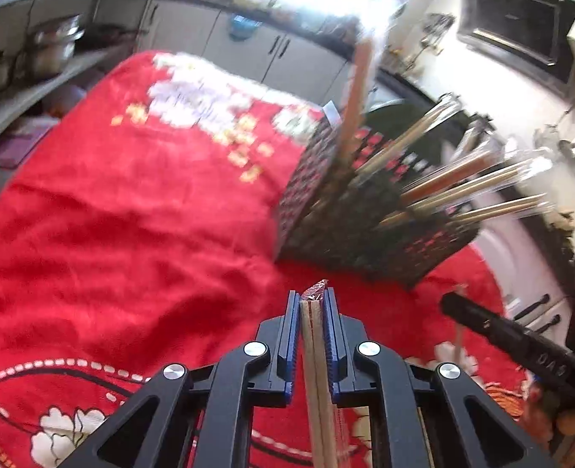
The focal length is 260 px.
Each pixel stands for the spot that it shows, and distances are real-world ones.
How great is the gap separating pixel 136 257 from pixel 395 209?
195mm

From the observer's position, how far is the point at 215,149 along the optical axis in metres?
0.29

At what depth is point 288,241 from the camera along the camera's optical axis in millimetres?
213

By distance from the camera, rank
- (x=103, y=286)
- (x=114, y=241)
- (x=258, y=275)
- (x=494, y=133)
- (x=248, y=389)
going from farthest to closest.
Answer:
(x=494, y=133)
(x=258, y=275)
(x=114, y=241)
(x=103, y=286)
(x=248, y=389)

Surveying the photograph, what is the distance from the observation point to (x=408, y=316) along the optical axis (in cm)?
24.2

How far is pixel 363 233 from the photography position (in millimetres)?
210

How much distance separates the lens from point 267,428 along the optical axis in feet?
0.41

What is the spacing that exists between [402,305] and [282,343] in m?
0.21

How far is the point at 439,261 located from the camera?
0.802 feet

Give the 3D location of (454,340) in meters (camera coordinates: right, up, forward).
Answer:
(0.197, -0.127, 0.245)

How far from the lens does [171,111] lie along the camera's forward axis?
30.2cm

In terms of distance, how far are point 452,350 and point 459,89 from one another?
1602mm

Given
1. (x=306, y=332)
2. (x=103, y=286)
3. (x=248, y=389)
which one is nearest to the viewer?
(x=248, y=389)

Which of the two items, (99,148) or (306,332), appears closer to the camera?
(306,332)

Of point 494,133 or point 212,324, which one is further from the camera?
point 494,133

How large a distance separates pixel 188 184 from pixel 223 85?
263mm

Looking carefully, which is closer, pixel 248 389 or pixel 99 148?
pixel 248 389

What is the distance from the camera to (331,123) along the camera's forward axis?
0.18 metres

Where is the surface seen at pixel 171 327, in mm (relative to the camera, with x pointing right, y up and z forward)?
(-74, -58, 145)

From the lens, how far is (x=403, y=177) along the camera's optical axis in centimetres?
24.2

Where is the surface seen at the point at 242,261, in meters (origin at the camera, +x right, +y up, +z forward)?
(-0.035, -0.021, 0.201)

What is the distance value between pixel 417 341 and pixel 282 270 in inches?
6.11

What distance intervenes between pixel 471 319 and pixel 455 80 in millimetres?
1717
